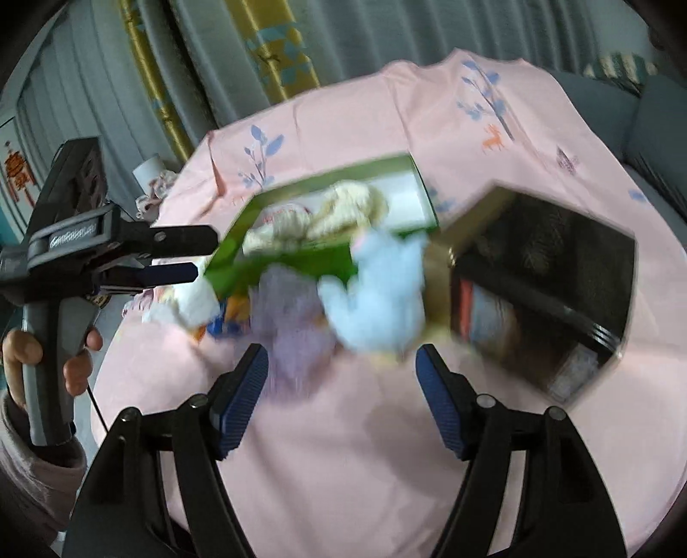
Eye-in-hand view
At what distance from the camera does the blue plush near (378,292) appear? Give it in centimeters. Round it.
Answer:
18 cm
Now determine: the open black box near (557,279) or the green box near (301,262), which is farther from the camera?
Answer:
The green box
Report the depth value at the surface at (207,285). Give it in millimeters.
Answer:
305 mm
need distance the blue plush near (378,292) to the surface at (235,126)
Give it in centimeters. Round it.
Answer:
72 cm
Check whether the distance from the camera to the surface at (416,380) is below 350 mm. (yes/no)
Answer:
Yes
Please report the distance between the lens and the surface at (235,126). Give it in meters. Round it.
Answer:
0.62 m
